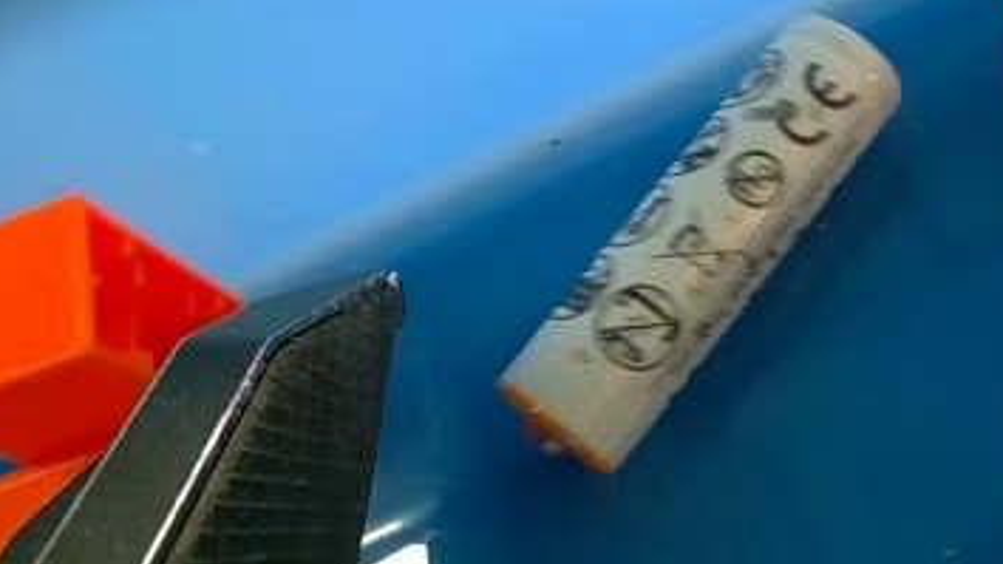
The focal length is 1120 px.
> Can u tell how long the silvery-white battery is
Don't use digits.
Five centimetres.
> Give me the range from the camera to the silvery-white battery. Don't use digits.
Eleven centimetres.
